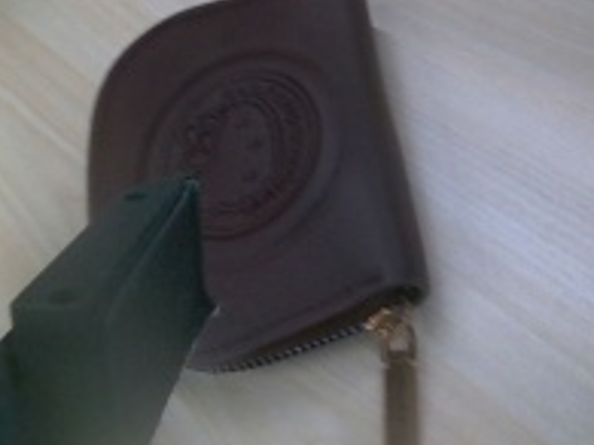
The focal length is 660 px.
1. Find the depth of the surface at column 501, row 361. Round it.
The camera is 0.16 m from the surface at column 501, row 361.
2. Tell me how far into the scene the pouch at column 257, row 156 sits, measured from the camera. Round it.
That's 0.17 m.
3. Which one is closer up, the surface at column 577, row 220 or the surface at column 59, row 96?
The surface at column 577, row 220 is closest.
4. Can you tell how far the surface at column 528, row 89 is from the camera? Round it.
0.18 m from the camera.
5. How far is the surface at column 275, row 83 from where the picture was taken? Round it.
Around 0.18 m.
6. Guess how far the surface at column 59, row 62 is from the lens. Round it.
0.26 m or so.
